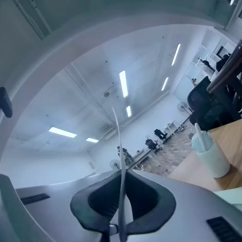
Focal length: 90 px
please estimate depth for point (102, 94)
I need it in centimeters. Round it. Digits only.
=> 333
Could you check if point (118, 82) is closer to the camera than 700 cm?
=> yes
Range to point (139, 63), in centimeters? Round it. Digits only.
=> 319
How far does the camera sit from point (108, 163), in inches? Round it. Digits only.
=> 194
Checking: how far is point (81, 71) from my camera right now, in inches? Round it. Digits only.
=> 88
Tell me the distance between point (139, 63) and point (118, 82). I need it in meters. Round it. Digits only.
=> 1.20
